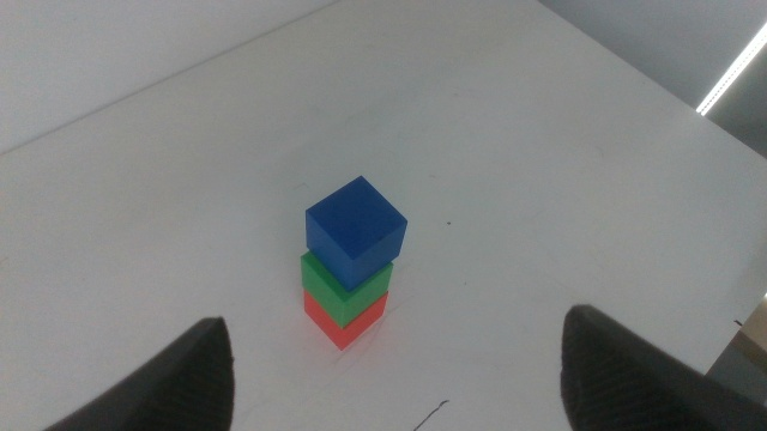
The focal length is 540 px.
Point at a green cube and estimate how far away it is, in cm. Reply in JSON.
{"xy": [342, 303], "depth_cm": 39.3}
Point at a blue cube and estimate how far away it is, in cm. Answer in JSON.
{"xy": [355, 223], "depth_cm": 36.5}
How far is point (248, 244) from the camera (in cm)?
53.1
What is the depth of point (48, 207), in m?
0.543
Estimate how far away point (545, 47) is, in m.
0.735
